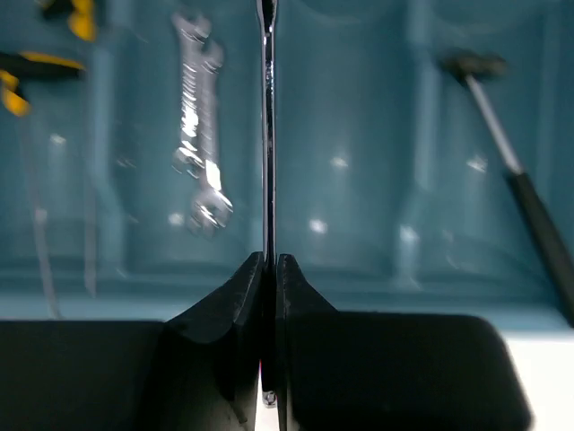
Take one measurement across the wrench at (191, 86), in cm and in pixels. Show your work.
True size ≈ 13.2 cm
Opposite edges: (191, 21), (191, 175)
Size in pixels = 175 - 21 = 154 px
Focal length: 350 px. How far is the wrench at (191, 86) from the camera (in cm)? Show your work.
Depth = focal length · true size / size in pixels = 350 · 13.2 / 154 = 30.0 cm
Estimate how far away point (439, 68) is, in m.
0.300
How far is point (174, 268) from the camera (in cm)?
30.7
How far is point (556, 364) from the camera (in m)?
0.347
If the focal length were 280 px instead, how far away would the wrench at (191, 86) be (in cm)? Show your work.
Depth = focal length · true size / size in pixels = 280 · 13.2 / 154 = 24.0 cm
